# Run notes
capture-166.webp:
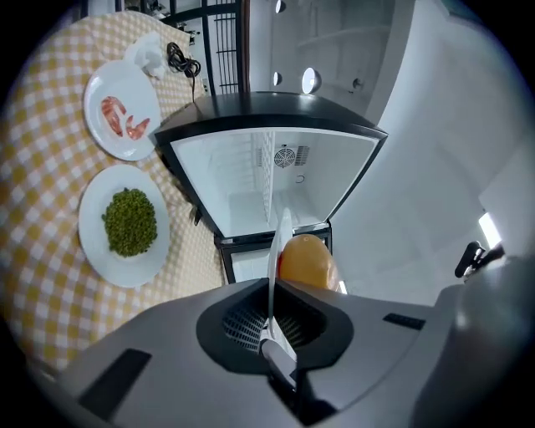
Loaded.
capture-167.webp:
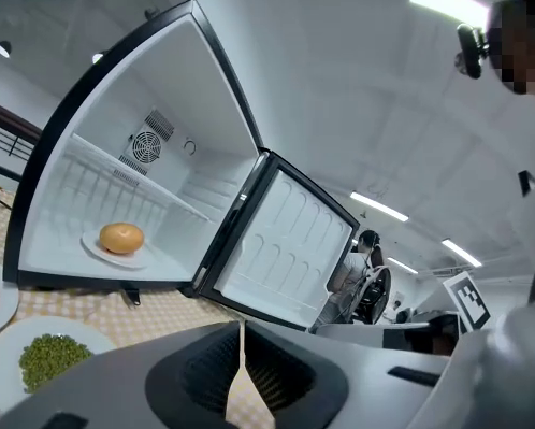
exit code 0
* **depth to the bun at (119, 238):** 24 cm
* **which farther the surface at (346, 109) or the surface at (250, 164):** the surface at (346, 109)
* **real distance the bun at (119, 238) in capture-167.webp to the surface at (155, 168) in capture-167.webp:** 25 cm
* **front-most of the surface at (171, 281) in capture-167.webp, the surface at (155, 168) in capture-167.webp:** the surface at (171, 281) in capture-167.webp
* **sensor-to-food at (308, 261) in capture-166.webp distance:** 12 cm
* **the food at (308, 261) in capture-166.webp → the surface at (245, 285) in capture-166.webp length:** 7 cm
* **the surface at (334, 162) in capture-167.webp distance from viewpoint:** 364 cm
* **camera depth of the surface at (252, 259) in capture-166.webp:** 45 cm
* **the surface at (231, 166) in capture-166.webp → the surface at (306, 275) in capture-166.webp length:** 47 cm
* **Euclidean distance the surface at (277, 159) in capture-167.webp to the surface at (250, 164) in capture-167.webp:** 8 cm
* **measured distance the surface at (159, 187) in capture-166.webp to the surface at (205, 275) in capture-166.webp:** 28 cm
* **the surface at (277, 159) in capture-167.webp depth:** 48 cm
